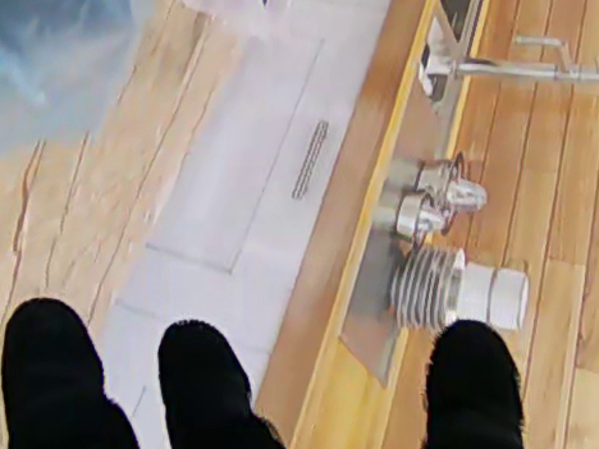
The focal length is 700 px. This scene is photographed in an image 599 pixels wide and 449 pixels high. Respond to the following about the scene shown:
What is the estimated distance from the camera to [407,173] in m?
0.592

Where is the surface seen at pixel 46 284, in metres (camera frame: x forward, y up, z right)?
(0.391, -0.034, -0.144)

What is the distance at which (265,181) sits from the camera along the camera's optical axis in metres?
0.587

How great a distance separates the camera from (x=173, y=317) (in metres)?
0.526

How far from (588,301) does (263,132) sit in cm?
29.1

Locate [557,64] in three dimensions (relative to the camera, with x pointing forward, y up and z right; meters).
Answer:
(0.634, 0.144, 0.230)

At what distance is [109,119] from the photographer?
0.398m

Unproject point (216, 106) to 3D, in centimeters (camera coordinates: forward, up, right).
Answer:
(58.8, 10.1, -7.1)

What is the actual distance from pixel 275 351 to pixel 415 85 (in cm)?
28.0

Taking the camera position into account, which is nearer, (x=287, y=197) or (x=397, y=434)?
(x=397, y=434)

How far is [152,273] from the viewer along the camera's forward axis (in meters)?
0.541

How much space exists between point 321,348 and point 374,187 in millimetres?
147

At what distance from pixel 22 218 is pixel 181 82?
0.604 ft

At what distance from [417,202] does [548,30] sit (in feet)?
0.741

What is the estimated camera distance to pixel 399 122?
2.028 ft

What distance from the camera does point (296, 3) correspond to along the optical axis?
686 mm

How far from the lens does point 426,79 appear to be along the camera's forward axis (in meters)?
0.641

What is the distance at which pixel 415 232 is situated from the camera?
22.20 inches

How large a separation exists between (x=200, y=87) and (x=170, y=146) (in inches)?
2.15
